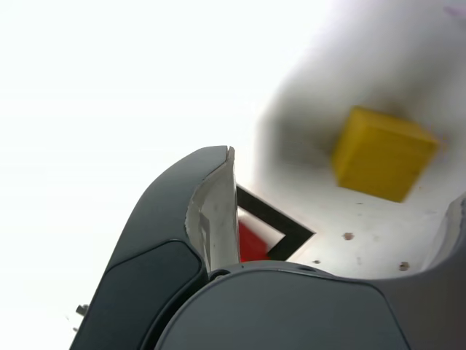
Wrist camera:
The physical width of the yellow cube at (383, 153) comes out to 5.4 cm.
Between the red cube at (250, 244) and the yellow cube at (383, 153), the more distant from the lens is the red cube.
